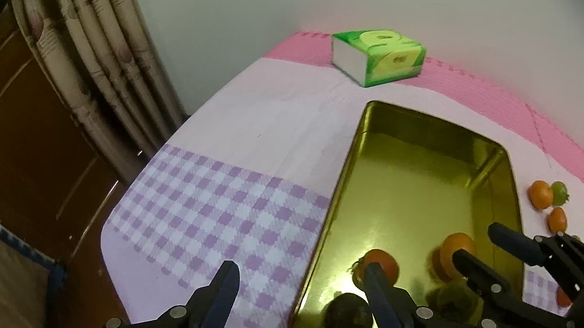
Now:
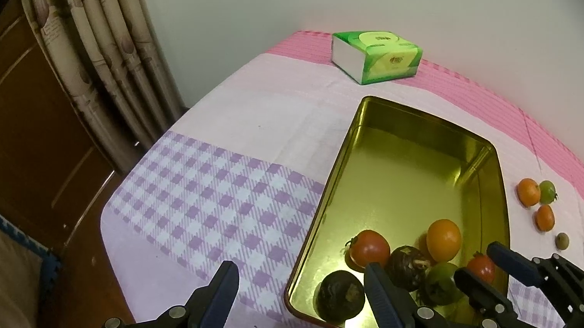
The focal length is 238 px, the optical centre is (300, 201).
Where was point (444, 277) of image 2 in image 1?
[459, 296]
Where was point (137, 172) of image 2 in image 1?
[135, 189]
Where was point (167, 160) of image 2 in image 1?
[164, 176]
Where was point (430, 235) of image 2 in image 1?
[444, 249]
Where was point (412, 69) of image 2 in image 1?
[416, 69]
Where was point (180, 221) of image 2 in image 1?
[179, 241]
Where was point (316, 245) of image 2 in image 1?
[321, 264]
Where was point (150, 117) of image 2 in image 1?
[151, 126]
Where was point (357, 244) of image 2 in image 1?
[365, 265]
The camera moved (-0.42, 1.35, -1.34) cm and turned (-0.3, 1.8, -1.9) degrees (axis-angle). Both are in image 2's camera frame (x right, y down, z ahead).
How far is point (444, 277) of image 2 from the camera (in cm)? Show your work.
In image 1: (459, 296)
Lens distortion: too large to triangulate
Depth ≈ 15.9 cm
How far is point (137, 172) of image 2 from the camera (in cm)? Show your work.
In image 1: (135, 189)
Lens distortion: too large to triangulate
Depth ≈ 26.0 cm
